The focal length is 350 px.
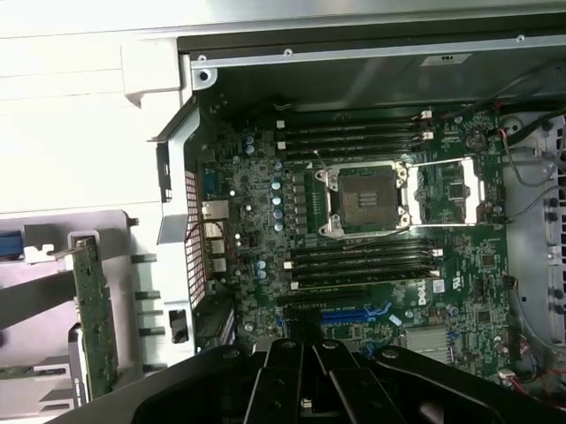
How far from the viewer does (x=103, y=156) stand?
36.8 centimetres

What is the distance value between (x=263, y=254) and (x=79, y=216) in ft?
0.654

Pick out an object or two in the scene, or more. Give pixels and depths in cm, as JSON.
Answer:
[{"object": "gpu", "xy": [93, 309], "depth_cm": 31.0}]

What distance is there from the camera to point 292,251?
13.71 inches

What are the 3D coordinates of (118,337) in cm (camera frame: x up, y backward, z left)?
(-13.0, -36.9, 17.4)

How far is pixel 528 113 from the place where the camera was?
37.3 cm

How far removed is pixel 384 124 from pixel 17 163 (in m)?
0.388

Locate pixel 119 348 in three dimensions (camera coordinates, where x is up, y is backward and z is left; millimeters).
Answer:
(-142, -370, 174)

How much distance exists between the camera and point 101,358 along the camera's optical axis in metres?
0.315

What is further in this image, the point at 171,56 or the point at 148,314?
the point at 148,314

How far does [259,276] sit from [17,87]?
0.325 meters

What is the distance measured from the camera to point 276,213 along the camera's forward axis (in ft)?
1.137

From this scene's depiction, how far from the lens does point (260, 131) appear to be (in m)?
0.349

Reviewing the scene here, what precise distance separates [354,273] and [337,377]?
27.2cm

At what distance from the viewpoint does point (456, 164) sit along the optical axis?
356 mm

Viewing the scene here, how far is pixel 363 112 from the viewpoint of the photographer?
1.146 ft

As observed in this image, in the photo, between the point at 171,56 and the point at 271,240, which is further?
the point at 271,240
